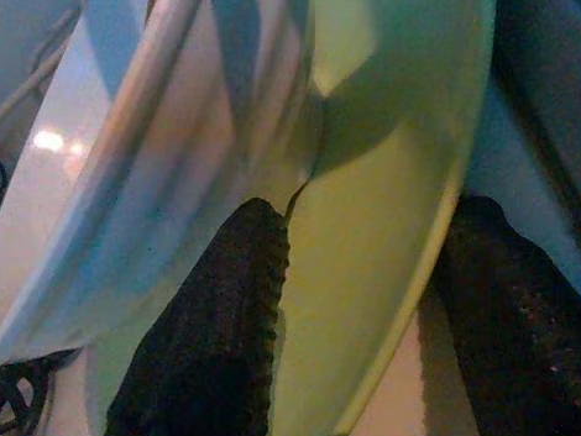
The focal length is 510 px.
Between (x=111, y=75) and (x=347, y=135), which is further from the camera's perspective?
(x=111, y=75)

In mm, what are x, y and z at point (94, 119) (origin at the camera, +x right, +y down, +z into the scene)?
(-78, -40, 203)

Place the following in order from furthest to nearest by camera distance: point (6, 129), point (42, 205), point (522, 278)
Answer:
1. point (6, 129)
2. point (42, 205)
3. point (522, 278)

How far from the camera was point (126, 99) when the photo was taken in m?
0.07

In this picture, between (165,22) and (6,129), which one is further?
(6,129)

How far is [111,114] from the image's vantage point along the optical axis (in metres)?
0.07

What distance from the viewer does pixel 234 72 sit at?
88mm

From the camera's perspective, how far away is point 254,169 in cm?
10.6

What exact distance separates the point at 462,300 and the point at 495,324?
0.035 feet

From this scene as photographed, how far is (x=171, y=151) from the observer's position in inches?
3.27

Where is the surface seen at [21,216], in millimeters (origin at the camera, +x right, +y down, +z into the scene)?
(-99, -1, 190)

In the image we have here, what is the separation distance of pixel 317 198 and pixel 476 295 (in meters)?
0.07

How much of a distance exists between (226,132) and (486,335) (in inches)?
2.19

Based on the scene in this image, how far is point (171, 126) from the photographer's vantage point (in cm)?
8.1

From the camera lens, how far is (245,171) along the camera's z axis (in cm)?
10.3

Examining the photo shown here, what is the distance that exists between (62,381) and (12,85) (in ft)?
0.70

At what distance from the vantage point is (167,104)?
3.09 inches

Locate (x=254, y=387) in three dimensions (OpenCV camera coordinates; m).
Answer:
(-0.005, 0.022, 0.068)

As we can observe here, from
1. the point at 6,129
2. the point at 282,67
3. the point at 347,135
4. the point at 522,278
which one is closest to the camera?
the point at 522,278

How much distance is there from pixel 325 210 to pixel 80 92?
0.13 meters

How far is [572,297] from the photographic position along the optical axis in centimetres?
6.7

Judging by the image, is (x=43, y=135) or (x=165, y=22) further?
(x=43, y=135)

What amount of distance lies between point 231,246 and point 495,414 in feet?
0.15
